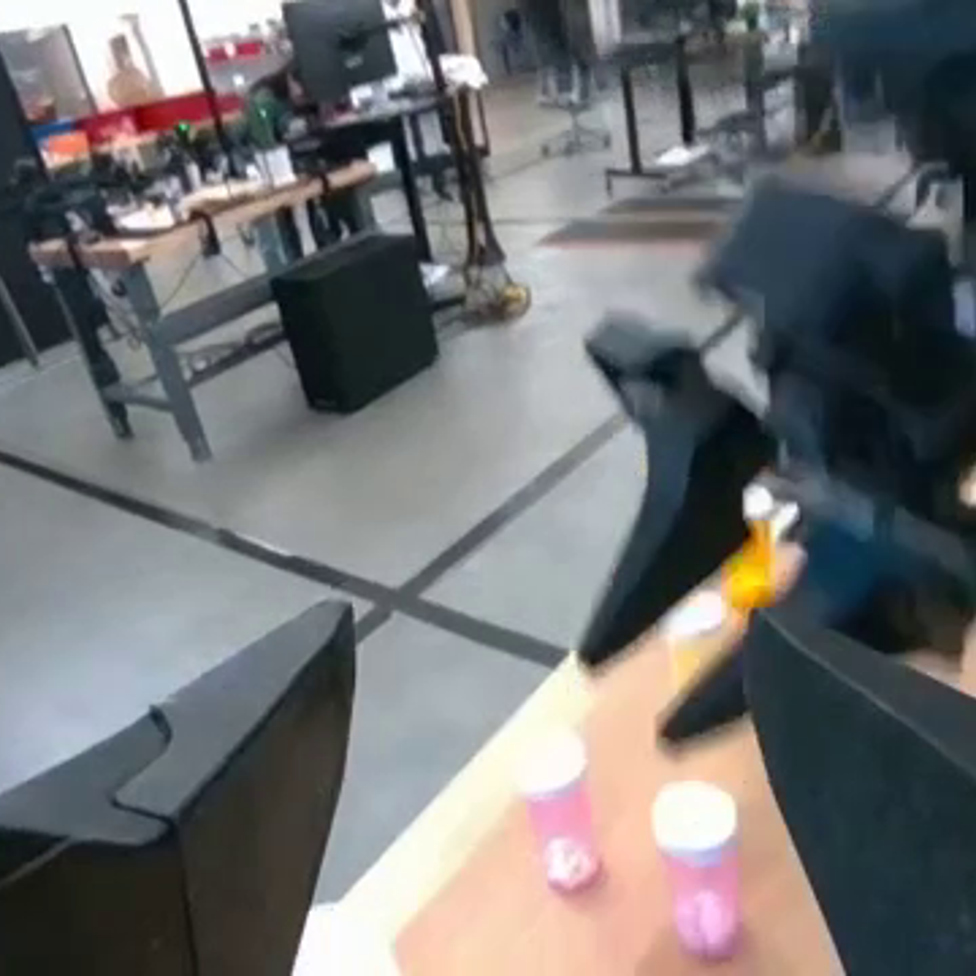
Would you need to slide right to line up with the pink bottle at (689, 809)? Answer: yes
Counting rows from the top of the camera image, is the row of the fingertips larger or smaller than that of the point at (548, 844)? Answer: smaller
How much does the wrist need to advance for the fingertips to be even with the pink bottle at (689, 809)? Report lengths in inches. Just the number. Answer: 5.3
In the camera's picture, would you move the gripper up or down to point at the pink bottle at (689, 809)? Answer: down
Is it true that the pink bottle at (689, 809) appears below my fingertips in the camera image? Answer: yes
